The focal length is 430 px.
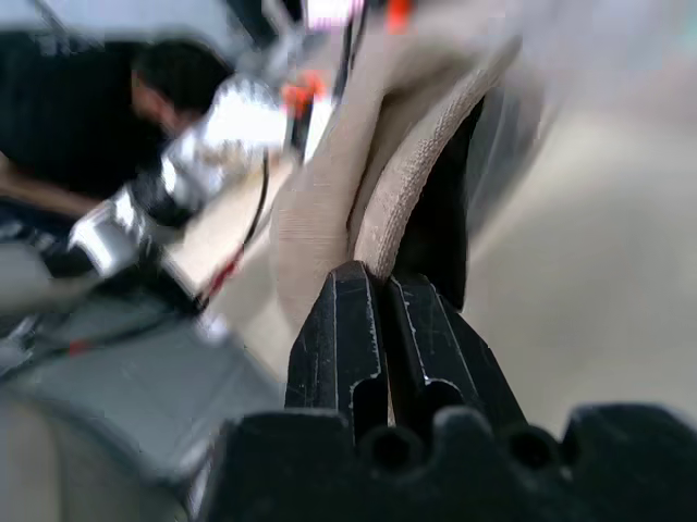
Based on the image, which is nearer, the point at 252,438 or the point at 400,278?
the point at 252,438

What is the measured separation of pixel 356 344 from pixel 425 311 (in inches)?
0.61

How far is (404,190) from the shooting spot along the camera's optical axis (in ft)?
0.327

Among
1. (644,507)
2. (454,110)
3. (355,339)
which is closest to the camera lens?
(644,507)

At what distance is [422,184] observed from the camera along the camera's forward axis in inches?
3.98

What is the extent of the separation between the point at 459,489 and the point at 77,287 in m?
0.414

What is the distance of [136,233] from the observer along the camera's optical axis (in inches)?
15.73

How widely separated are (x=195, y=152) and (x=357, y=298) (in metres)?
0.376

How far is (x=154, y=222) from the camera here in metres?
0.425

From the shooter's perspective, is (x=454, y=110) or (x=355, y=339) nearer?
(x=355, y=339)

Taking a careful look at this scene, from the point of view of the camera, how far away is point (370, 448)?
5.9cm

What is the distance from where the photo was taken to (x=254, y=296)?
488mm

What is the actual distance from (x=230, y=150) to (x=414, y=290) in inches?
13.90

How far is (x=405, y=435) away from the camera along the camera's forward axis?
0.060 metres

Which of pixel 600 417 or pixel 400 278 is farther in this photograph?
pixel 400 278

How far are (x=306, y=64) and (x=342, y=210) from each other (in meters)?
0.735

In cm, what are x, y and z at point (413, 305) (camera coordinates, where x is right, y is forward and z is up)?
(1.2, 7.9, -0.9)

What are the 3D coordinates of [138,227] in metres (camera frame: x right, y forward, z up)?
(-0.194, 0.404, 0.027)

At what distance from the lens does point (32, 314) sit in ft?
1.216

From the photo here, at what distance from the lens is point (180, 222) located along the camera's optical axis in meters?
0.453

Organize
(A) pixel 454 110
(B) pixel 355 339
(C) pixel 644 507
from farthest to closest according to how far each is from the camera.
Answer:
(A) pixel 454 110
(B) pixel 355 339
(C) pixel 644 507

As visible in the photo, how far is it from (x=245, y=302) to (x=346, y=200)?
1.251 feet

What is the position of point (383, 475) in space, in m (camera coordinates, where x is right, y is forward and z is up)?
(0.005, 0.053, -0.027)
